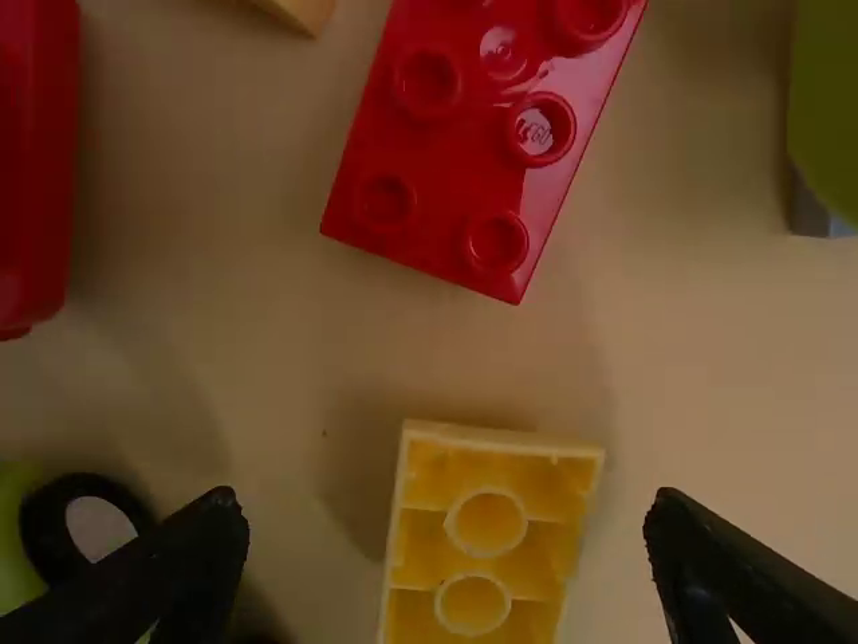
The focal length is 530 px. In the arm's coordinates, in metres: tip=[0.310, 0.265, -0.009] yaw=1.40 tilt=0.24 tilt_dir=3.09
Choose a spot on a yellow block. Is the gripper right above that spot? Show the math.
Yellow block: pixel (483, 538)
Where the gripper would land: (443, 517)
Gap right in the image ~ 0.006 m
Gap up in the image ~ -0.001 m
Image right, in the arm's axes = (cos(yaw), sin(yaw)) = (cos(1.40), sin(1.40)) = (0.170, 0.985)
Image up, in the arm's axes = (-sin(yaw), cos(yaw)) = (-0.985, 0.170)
Move = gap right * image right + gap up * image up = 0.006 * (0.170, 0.985) + (-0.001) * (-0.985, 0.170) = (0.002, 0.006) m
Goal = tip + move = (0.310, 0.265) + (0.002, 0.006) = (0.312, 0.271) m
Distance to move = sqrt(0.002**2 + 0.006**2) = 0.006 m
Lined up (within 0.02 m)? 0.006 < 0.02, so yes
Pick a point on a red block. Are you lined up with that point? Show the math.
Red block: pixel (483, 126)
Where the gripper would land: (443, 517)
Gap right in the image ~ 0.006 m
Gap up in the image ~ 0.066 m
Image right, in the arm's axes = (cos(yaw), sin(yaw)) = (cos(1.40), sin(1.40)) = (0.170, 0.985)
Image up, in the arm's axes = (-sin(yaw), cos(yaw)) = (-0.985, 0.170)
Move = gap right * image right + gap up * image up = 0.006 * (0.170, 0.985) + 0.066 * (-0.985, 0.170) = (-0.064, 0.017) m
Goal = tip + move = (0.310, 0.265) + (-0.064, 0.017) = (0.246, 0.282) m
Distance to move = sqrt((-0.064)**2 + 0.017**2) = 0.066 m
Lined up (within 0.02 m)? 0.066 >= 0.02, so no
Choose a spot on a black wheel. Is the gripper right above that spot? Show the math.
Black wheel: pixel (97, 525)
Where the gripper would land: (443, 517)
Gap right in the image ~ -0.062 m
Gap up in the image ~ 0.000 m
Image right, in the arm's axes = (cos(yaw), sin(yaw)) = (cos(1.40), sin(1.40)) = (0.170, 0.985)
Image up, in the arm's axes = (-sin(yaw), cos(yaw)) = (-0.985, 0.170)
Move = gap right * image right + gap up * image up = -0.062 * (0.170, 0.985) + 0.000 * (-0.985, 0.170) = (-0.011, -0.061) m
Goal = tip + move = (0.310, 0.265) + (-0.011, -0.061) = (0.299, 0.204) m
Distance to move = sqrt((-0.011)**2 + (-0.061)**2) = 0.062 m
Lined up (within 0.02 m)? 0.062 >= 0.02, so no
